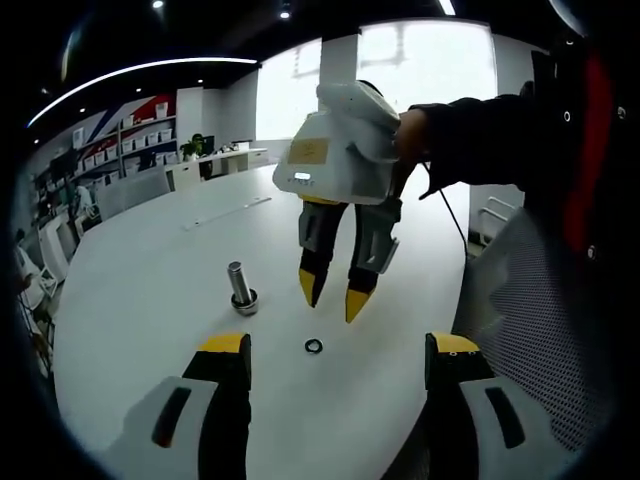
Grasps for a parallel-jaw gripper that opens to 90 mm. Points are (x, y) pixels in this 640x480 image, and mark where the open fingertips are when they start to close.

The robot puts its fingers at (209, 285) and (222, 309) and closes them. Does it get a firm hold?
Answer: No

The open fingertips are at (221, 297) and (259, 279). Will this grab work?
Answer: Yes

